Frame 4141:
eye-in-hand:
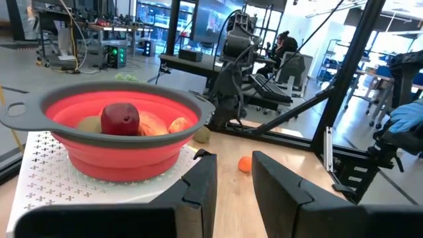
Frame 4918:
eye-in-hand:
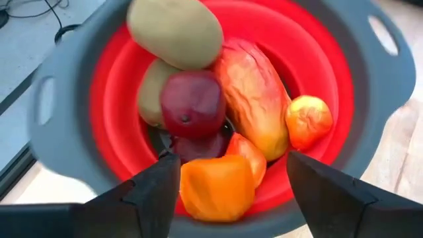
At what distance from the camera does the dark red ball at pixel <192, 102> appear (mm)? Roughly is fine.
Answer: 123 millimeters
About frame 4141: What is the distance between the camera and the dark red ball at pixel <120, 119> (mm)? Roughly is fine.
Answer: 242 millimeters
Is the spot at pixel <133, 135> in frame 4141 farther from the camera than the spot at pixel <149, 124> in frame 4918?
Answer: Yes
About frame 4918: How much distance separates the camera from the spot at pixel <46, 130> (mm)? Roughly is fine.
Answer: 126 millimeters
